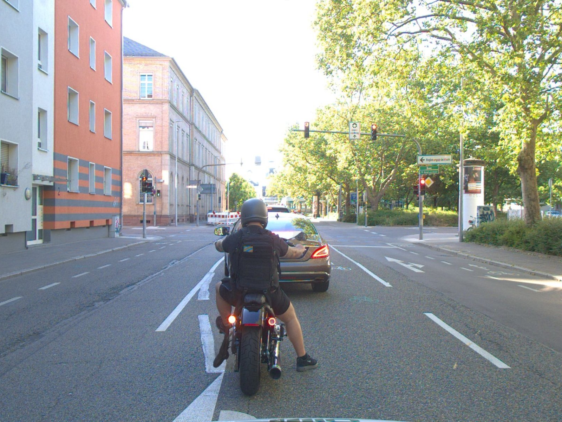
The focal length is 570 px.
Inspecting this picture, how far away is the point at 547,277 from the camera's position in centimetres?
1397

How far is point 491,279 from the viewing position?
43.8 ft

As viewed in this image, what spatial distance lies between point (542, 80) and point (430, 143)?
28429 mm

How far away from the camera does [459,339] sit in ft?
22.3

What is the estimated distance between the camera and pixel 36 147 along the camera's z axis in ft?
66.4

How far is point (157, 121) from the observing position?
158 feet

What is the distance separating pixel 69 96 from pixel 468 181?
2139 centimetres

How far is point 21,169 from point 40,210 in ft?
9.73

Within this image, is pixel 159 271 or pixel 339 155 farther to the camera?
pixel 339 155

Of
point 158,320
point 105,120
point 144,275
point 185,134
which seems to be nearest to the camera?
point 158,320

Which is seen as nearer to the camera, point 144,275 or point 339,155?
point 144,275

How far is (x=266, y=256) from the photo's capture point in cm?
480

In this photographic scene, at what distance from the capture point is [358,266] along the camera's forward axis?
1547 cm

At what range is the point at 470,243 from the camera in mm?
24738

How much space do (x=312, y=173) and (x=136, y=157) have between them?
31.8 m

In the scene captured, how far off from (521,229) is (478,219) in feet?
21.2

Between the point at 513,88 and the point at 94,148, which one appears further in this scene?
the point at 94,148

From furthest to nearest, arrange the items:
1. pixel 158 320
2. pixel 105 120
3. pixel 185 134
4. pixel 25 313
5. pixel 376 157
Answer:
pixel 185 134
pixel 376 157
pixel 105 120
pixel 25 313
pixel 158 320

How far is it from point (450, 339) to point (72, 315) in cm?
550

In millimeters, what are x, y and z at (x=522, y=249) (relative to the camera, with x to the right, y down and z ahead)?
(8695, 1326, 20382)

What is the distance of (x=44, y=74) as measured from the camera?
20.9 metres

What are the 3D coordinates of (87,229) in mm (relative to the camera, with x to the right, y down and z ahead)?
(-8954, 822, 26379)

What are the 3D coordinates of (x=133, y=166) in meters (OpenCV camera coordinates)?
(-12.54, -3.59, 48.18)
